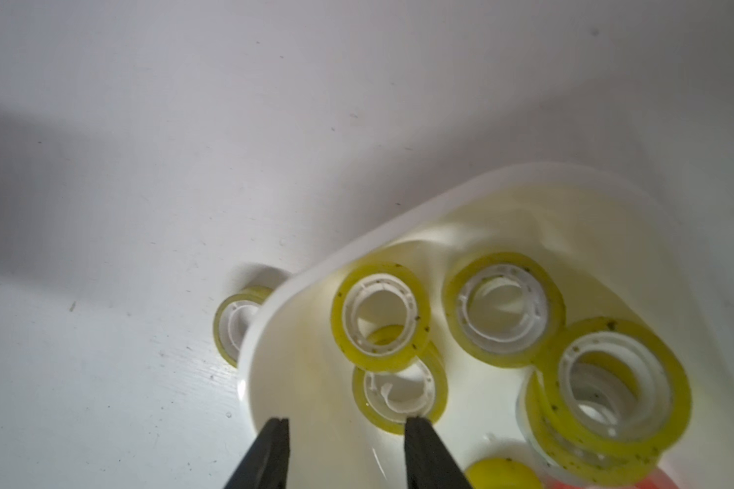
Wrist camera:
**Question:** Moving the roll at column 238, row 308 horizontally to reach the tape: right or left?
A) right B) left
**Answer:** A) right

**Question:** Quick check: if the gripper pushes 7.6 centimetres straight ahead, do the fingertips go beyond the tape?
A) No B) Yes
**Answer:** B) Yes

